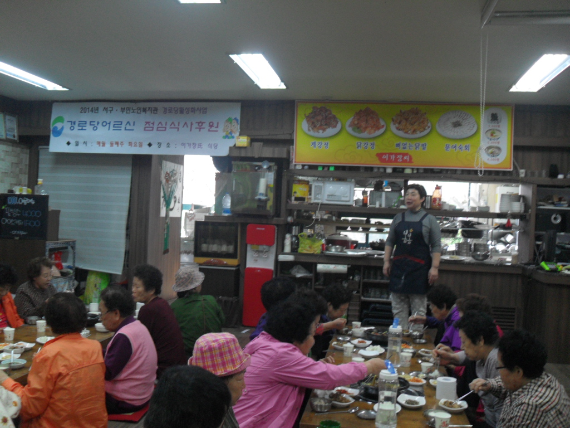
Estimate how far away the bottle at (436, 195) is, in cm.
619.6
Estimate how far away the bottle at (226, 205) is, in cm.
686.4
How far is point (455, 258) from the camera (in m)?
6.162
